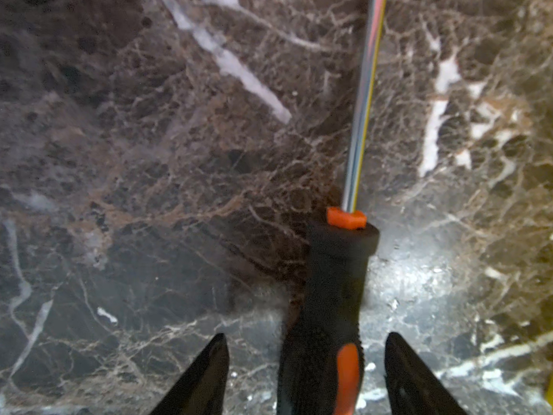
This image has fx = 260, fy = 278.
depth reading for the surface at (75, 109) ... 9.9 centimeters
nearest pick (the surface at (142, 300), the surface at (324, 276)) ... the surface at (324, 276)
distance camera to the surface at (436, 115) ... 8.5 centimeters
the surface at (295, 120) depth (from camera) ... 9.1 centimeters
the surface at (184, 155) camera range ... 9.9 centimeters
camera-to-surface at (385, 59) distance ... 8.3 centimeters
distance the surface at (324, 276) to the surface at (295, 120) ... 5.1 centimeters
